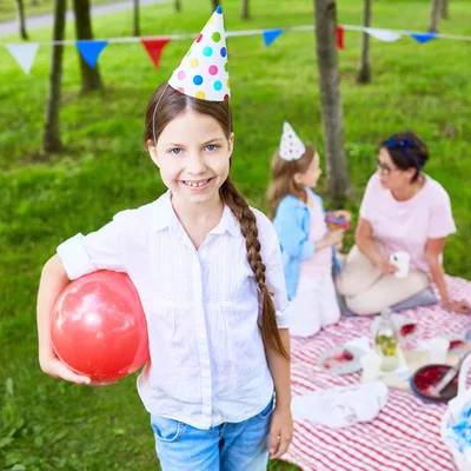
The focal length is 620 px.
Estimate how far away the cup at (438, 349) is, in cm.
373.0
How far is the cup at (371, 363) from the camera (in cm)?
363.5
